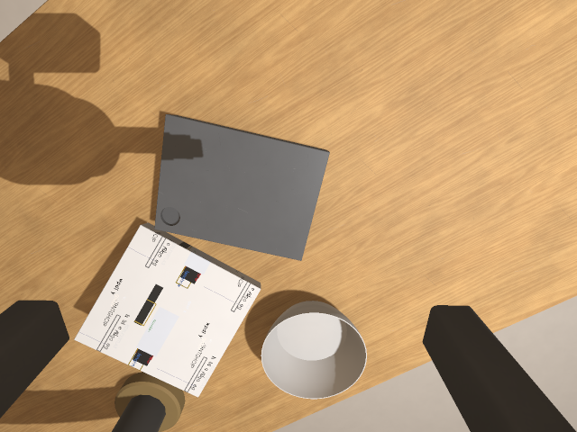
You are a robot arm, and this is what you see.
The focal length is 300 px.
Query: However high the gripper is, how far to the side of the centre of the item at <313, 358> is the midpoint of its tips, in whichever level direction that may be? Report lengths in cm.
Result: 20 centimetres.
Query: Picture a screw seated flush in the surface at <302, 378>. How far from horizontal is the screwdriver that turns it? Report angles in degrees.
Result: 19 deg.
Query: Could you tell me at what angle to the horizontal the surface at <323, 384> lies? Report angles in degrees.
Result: 75 deg.
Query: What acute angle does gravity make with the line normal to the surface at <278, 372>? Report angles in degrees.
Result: 74 deg.
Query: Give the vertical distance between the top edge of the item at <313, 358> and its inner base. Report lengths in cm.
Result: 4 centimetres.
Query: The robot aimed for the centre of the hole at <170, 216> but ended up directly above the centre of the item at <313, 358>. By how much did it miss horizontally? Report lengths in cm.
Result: 22 centimetres.
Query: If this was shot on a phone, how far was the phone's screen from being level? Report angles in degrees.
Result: 17 deg.
